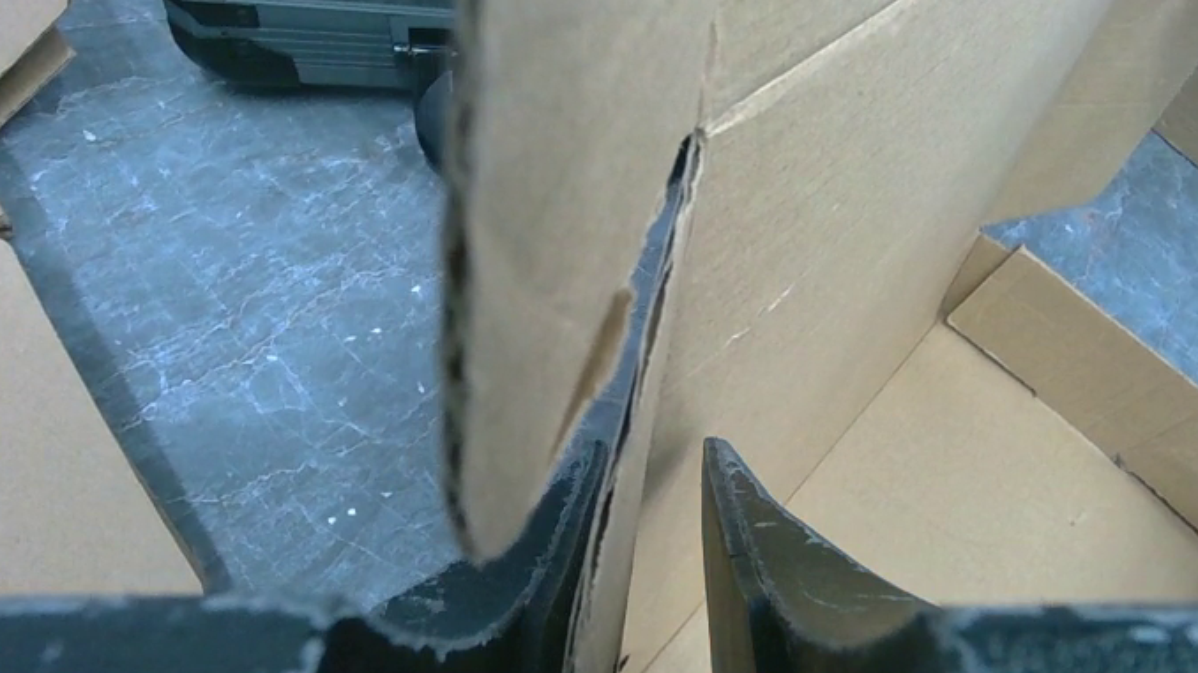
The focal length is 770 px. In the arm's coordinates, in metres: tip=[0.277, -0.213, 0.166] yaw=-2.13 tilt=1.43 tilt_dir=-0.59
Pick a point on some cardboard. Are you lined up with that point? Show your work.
Cardboard: at (30, 514)
Where the gripper would land, going straight down: (564, 630)
Offset right in the picture ≈ -0.170 m
Offset up in the picture ≈ 0.021 m
Picture right, in the arm's axes = (cos(yaw), sin(yaw)) = (cos(-2.13), sin(-2.13)) = (-0.531, -0.848)
Picture up, in the arm's axes = (-sin(yaw), cos(yaw)) = (0.848, -0.531)
Move = offset right * picture right + offset up * picture up = -0.170 * (-0.531, -0.848) + 0.021 * (0.848, -0.531) = (0.108, 0.133) m
Goal = tip + move = (0.277, -0.213) + (0.108, 0.133) = (0.385, -0.080) m
Distance to move = sqrt(0.108^2 + 0.133^2) = 0.171 m
Lined up (within 0.02 m)? 0.171 >= 0.02, so no
